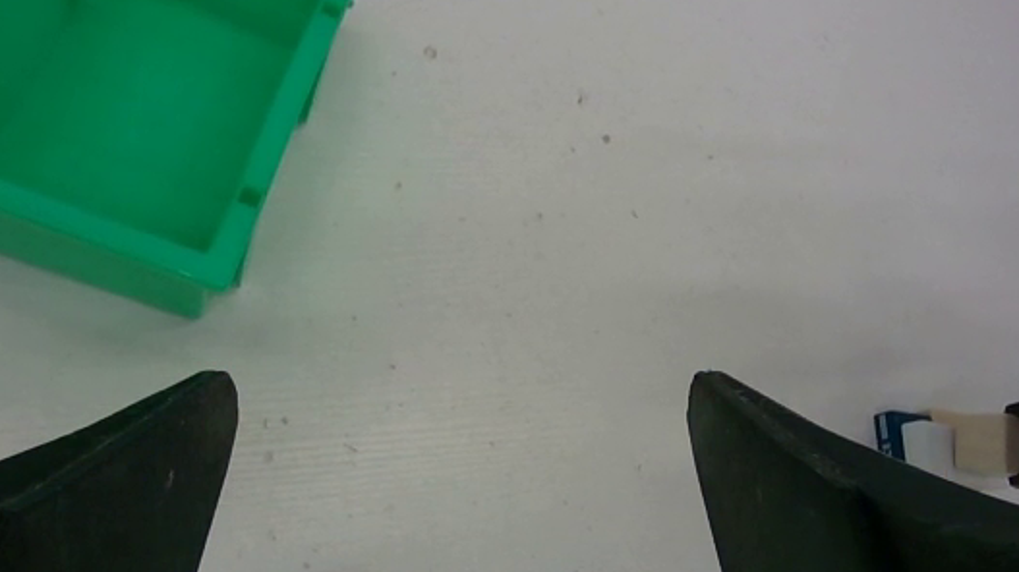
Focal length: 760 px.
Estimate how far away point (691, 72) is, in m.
0.475
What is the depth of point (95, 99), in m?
0.332
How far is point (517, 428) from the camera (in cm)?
35.4
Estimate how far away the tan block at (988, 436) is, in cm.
39.9
